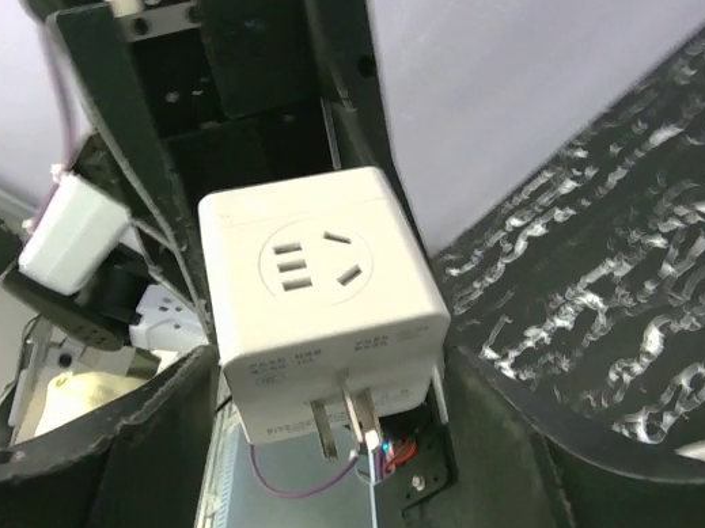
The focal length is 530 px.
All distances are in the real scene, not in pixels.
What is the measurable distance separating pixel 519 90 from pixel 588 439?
27.60 inches

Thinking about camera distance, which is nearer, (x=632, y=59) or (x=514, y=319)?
(x=514, y=319)

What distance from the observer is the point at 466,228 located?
75.9cm

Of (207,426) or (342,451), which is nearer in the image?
(207,426)

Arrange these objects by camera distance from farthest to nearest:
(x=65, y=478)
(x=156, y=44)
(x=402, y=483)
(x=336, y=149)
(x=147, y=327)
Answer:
1. (x=402, y=483)
2. (x=147, y=327)
3. (x=336, y=149)
4. (x=156, y=44)
5. (x=65, y=478)

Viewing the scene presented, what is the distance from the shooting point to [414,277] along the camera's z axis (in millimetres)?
137

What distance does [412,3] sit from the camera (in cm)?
64.4

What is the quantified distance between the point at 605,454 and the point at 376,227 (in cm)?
9.0

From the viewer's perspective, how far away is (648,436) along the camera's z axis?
40.7 centimetres

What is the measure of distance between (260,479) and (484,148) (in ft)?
1.959

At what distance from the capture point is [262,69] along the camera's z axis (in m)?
0.207

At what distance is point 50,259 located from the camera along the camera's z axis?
1.413ft

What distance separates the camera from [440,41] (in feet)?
2.197

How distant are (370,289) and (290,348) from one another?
2.5 cm

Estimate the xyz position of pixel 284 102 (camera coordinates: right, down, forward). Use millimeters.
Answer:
(-27, -64, 214)

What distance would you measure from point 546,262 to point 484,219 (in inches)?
6.17

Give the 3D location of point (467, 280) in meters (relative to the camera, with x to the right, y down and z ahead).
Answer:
(0.149, 0.022, 0.692)

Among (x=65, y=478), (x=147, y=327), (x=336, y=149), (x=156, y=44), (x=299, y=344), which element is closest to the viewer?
(x=65, y=478)

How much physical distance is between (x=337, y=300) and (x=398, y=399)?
4.3cm

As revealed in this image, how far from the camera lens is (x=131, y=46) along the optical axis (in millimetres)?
197

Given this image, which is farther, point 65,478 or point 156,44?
point 156,44

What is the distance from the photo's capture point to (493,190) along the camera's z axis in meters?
0.760

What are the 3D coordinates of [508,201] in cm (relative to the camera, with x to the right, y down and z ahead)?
(20.7, -8.2, 71.5)
